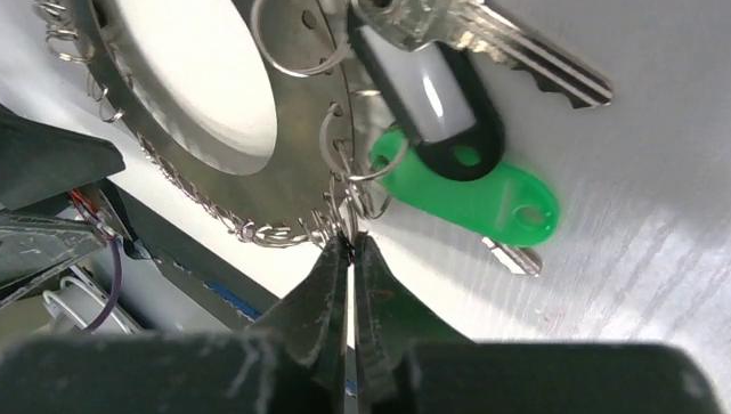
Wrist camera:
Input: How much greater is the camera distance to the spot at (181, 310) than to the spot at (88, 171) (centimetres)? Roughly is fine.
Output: 24
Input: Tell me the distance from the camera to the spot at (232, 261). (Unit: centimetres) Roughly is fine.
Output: 29
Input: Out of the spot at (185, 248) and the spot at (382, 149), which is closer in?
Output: spot at (382, 149)
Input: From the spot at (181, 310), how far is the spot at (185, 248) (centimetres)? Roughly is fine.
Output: 18
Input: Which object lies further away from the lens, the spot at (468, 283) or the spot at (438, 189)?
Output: spot at (468, 283)
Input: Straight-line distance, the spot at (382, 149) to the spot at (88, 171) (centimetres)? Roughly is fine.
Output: 19
